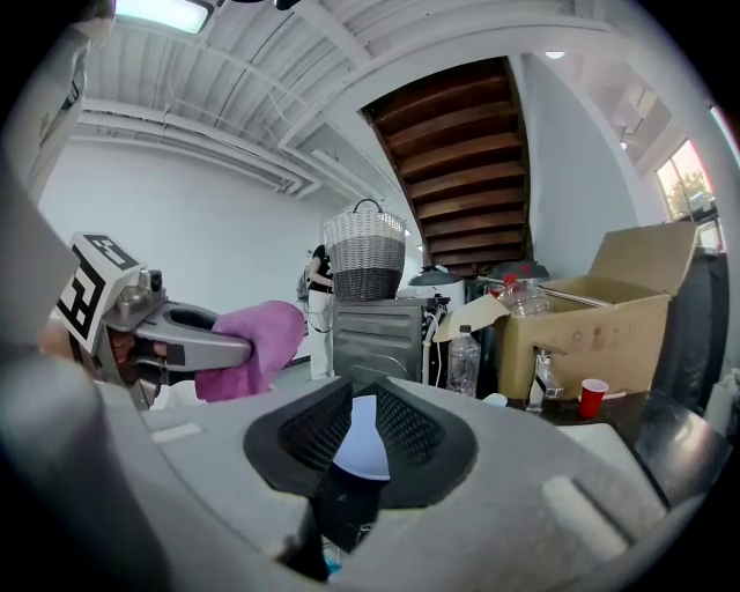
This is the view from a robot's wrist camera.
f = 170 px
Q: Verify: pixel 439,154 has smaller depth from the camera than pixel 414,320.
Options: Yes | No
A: No
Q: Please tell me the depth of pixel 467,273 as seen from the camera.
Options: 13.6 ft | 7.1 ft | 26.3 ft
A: 7.1 ft
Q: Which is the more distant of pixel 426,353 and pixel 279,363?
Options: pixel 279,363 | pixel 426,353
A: pixel 426,353
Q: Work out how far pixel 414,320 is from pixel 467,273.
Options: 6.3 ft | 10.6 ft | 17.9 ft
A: 6.3 ft
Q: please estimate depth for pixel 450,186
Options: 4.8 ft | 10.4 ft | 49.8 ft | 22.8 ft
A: 4.8 ft
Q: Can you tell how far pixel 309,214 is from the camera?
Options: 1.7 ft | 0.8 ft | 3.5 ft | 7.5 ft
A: 7.5 ft
